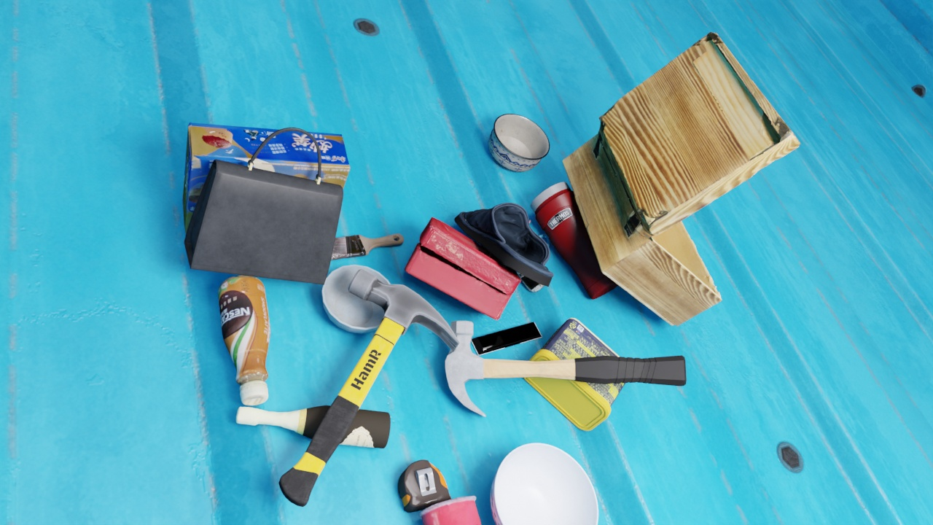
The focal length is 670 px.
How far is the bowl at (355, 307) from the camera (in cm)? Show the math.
Opposite edges: (354, 264), (354, 333)
Real size across the line of sight ≈ 9.7 cm
Size in the image = 333 − 264 = 69 px
Distance = focal length × real size ÷ size in the image = 670 × 9.7 ÷ 69 = 94.2 cm
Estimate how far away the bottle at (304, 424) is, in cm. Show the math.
Opposite edges: (237, 414), (389, 431)
Real size across the line of sight ≈ 19.0 cm
Size in the image = √((389 − 237)² + (431 − 414)²) = 153 px
Distance = focal length × real size ÷ size in the image = 670 × 19.0 ÷ 153 = 83.2 cm
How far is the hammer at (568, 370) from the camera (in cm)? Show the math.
Opposite edges: (454, 349), (684, 385)
Real size across the line of sight ≈ 32.3 cm
Size in the image = √((684 − 454)² + (385 − 349)²) = 233 px
Distance = focal length × real size ÷ size in the image = 670 × 32.3 ÷ 233 = 92.9 cm
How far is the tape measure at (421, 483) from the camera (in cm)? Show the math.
Opposite edges: (398, 494), (444, 477)
Real size across the line of sight ≈ 6.1 cm
Size in the image = √((444 − 398)² + (494 − 477)²) = 49 px
Distance = focal length × real size ÷ size in the image = 670 × 6.1 ÷ 49 = 83.4 cm
